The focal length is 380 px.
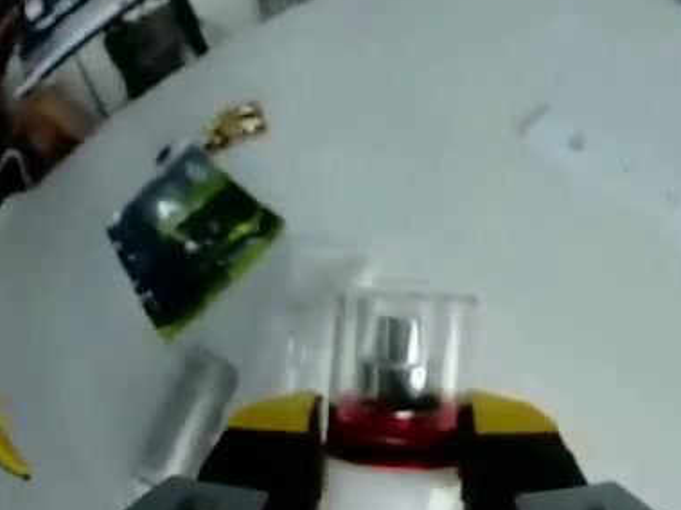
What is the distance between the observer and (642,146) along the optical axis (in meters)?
0.23

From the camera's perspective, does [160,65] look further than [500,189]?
Yes

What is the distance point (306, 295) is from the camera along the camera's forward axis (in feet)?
0.75

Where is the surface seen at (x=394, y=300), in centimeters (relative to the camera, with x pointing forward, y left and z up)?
(21.4, -3.0, -2.6)

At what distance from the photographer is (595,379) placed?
159 millimetres

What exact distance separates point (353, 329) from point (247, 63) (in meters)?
0.38

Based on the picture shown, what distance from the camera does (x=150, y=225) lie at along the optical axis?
0.956 ft

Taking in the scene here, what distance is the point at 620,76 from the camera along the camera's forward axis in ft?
0.93

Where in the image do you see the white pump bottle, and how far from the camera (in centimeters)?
(390,489), 15.8 centimeters

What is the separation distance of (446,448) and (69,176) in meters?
0.50

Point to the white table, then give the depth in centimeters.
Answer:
(642, 309), 16.9 centimeters

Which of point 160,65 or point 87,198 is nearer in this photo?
point 87,198

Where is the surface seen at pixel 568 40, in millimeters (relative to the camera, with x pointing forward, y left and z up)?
(334, -260, 249)

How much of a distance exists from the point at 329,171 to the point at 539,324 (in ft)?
0.60

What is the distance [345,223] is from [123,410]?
0.656 ft

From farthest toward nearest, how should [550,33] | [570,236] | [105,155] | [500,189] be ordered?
[105,155], [550,33], [500,189], [570,236]

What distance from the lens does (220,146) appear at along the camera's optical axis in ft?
1.08

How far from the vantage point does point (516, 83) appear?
0.30 meters

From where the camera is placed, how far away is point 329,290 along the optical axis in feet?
0.74
